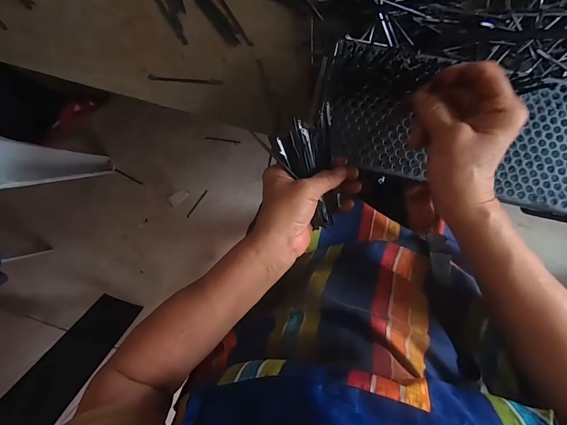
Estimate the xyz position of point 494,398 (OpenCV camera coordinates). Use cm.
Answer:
(15.3, 13.5, 25.3)

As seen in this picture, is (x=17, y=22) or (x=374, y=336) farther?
(x=17, y=22)

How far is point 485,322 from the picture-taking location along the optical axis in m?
0.35

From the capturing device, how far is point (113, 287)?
1062mm

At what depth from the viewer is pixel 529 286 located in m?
0.29

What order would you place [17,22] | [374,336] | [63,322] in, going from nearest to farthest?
1. [374,336]
2. [17,22]
3. [63,322]

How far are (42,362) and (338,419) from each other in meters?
0.90

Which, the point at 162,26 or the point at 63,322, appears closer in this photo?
the point at 162,26

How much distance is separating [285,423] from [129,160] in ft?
3.15

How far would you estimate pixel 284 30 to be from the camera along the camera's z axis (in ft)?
1.49

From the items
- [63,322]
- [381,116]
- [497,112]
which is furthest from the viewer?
[63,322]

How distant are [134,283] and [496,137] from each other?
107.2cm

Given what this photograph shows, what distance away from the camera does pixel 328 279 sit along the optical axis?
14.35 inches

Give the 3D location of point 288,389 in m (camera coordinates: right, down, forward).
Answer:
(0.003, 0.122, 0.232)

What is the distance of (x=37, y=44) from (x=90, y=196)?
0.67 meters

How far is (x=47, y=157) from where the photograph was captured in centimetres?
77.5

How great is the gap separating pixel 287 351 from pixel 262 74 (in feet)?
1.21

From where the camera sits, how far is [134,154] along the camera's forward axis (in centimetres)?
97.3

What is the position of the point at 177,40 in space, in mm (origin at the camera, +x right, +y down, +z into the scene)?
(-158, -254, 461)

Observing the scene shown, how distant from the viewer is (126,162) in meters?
0.99

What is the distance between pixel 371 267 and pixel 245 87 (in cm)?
30.7

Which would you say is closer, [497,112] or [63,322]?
[497,112]

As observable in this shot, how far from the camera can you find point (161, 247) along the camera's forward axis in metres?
1.03
